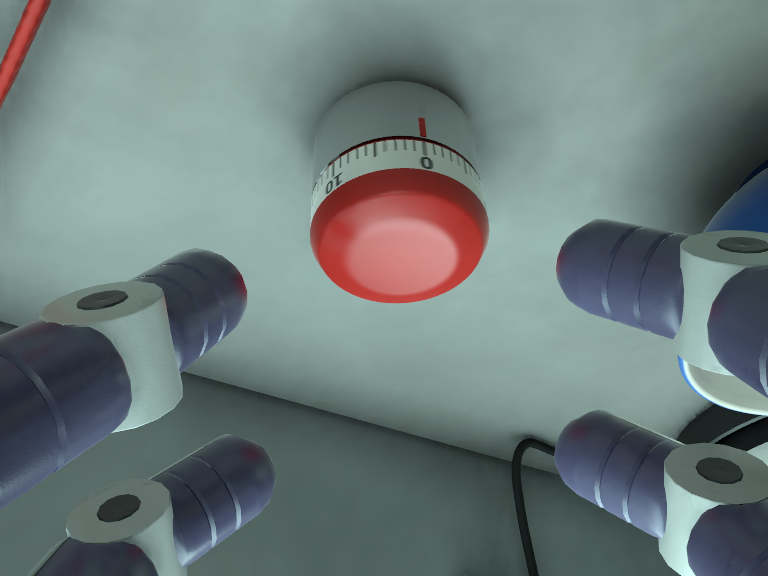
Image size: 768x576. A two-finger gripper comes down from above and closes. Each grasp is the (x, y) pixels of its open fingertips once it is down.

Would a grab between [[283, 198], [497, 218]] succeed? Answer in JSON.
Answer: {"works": true}

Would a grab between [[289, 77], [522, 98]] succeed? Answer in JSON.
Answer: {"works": false, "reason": "misses"}

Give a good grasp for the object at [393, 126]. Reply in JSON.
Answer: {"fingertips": [[281, 202], [510, 186]]}

